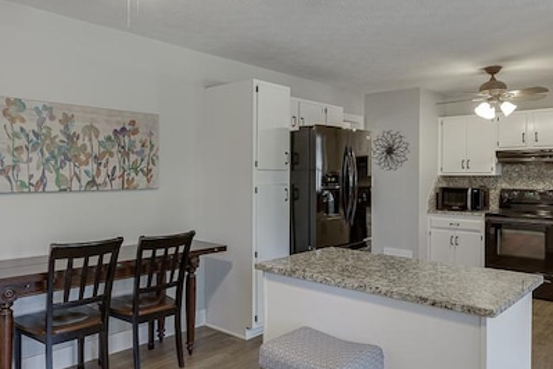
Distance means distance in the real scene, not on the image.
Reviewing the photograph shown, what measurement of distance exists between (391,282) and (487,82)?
346cm

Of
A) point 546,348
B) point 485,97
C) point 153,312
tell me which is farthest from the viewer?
point 485,97

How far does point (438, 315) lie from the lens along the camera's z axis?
1816mm

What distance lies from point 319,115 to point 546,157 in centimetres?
266

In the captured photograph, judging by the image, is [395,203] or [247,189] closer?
[247,189]

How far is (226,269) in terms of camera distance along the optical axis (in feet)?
13.1

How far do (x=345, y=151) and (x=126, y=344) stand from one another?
8.29ft

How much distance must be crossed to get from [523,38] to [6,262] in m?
4.04

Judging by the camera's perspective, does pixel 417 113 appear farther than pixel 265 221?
Yes

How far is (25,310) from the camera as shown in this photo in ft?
9.90

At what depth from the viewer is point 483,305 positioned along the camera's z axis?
65.7 inches

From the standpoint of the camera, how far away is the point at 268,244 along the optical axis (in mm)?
3964

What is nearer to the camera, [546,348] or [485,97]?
[546,348]

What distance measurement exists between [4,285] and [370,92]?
15.7 feet

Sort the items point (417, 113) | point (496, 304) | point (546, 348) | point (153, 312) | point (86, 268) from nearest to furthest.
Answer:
point (496, 304), point (86, 268), point (153, 312), point (546, 348), point (417, 113)

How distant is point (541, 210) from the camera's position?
5.38 m

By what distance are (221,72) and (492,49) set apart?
240cm

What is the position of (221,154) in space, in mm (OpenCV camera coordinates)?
(-489, -263, 4003)

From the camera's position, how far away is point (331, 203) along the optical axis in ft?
13.9

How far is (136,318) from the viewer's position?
2.98 m

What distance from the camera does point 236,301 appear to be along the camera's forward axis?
391cm

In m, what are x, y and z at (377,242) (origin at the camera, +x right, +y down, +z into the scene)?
(1.34, 0.76, 6.11)

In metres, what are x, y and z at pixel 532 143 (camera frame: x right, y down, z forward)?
(2.92, -0.47, 5.25)
